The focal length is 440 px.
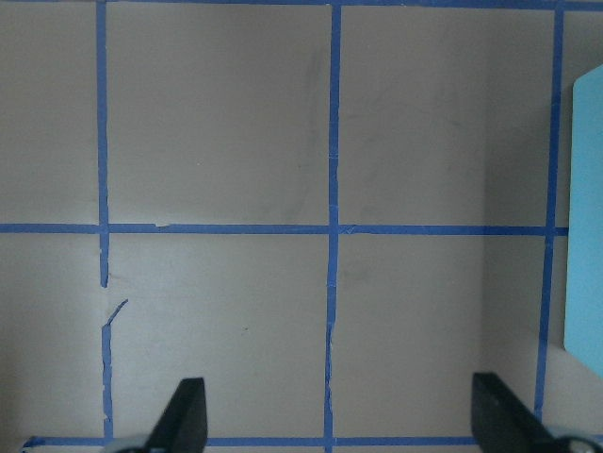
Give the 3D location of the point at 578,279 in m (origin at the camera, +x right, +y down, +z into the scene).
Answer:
(0.289, 0.056, 0.458)

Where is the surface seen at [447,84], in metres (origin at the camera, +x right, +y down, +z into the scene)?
(0.152, -0.150, 0.463)

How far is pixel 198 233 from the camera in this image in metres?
0.471

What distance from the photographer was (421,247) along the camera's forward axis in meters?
0.477

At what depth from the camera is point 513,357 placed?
489mm

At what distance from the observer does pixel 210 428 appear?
489 mm

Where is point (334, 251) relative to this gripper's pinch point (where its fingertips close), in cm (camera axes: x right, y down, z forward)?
(2.1, -3.1, 31.5)

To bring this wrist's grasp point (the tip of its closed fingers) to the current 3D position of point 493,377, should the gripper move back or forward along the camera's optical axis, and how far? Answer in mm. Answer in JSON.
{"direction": "back", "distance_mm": 22}

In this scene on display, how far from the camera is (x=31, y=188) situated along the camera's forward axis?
0.464 metres

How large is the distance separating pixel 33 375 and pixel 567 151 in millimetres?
632

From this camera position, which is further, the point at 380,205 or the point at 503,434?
the point at 380,205

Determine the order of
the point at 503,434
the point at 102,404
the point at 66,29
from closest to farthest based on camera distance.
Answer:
1. the point at 503,434
2. the point at 66,29
3. the point at 102,404

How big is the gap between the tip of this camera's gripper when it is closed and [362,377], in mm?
350

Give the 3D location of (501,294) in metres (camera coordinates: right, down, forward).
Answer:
(0.219, 0.075, 0.483)

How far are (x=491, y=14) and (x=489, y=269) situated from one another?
270 millimetres

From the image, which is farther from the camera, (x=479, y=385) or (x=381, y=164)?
(x=381, y=164)

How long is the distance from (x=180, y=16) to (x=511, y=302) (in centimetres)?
46.7

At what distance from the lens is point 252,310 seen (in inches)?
18.85

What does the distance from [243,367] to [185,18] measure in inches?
14.79

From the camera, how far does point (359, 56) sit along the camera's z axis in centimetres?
45.8

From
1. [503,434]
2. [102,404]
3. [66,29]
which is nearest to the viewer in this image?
[503,434]

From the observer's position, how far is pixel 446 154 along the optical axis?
1.538ft

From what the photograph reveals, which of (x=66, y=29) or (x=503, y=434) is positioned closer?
(x=503, y=434)

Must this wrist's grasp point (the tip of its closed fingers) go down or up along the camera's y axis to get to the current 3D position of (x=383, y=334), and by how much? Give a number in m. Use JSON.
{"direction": "down", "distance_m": 0.061}

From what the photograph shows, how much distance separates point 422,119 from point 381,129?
0.045 m

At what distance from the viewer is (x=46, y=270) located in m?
0.471

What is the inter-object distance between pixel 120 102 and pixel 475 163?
0.381 meters
